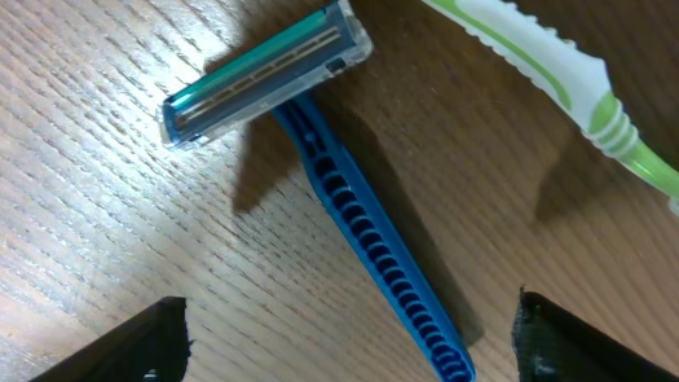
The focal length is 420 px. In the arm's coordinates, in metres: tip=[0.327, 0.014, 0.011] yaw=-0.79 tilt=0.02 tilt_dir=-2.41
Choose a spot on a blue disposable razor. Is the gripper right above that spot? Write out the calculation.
Blue disposable razor: at (263, 83)
Going straight down, the gripper lands at: (338, 250)
Error right in the image ~ -0.015 m
Error up in the image ~ 0.052 m
Image right, in the arm's axes = (cos(yaw), sin(yaw)) = (cos(-0.79), sin(-0.79)) = (0.704, -0.710)
Image up, in the arm's axes = (-sin(yaw), cos(yaw)) = (0.710, 0.704)
Move = error right * image right + error up * image up = -0.015 * (0.704, -0.710) + 0.052 * (0.710, 0.704) = (0.026, 0.047) m
New position = tip + move = (0.327, 0.014) + (0.026, 0.047) = (0.353, 0.061) m
Distance to move = sqrt(0.026**2 + 0.047**2) = 0.054 m
Lined up (within 0.02 m)? 0.054 >= 0.02, so no
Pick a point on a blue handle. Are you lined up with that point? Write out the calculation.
Blue handle: at (343, 191)
Going straight down, the gripper lands at: (338, 250)
Error right in the image ~ 0.001 m
Error up in the image ~ 0.024 m
Image right, in the arm's axes = (cos(yaw), sin(yaw)) = (cos(-0.79), sin(-0.79)) = (0.704, -0.710)
Image up, in the arm's axes = (-sin(yaw), cos(yaw)) = (0.710, 0.704)
Move = error right * image right + error up * image up = 0.001 * (0.704, -0.710) + 0.024 * (0.710, 0.704) = (0.018, 0.016) m
New position = tip + move = (0.327, 0.014) + (0.018, 0.016) = (0.345, 0.030) m
Distance to move = sqrt(0.018**2 + 0.016**2) = 0.024 m
Lined up (within 0.02 m)? 0.024 >= 0.02, so no
